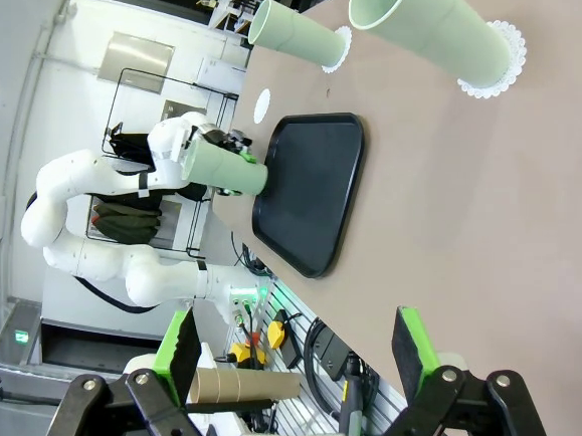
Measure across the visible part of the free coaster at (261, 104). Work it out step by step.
Real size ≈ 9.7 cm
Opposite edges: (256, 123), (267, 89)
Size in the image = √((267 - 256)² + (123 - 89)²) = 36 px
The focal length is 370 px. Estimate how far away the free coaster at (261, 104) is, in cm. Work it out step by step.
Distance from the camera = focal length × real size / size in the image = 370 × 9.7 / 36 = 99.7 cm
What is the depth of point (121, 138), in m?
3.72
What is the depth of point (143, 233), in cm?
405.8
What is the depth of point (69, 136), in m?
3.72
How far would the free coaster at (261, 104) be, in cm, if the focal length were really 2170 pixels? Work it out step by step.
Distance from the camera = focal length × real size / size in the image = 2170 × 9.7 / 36 = 584.7 cm
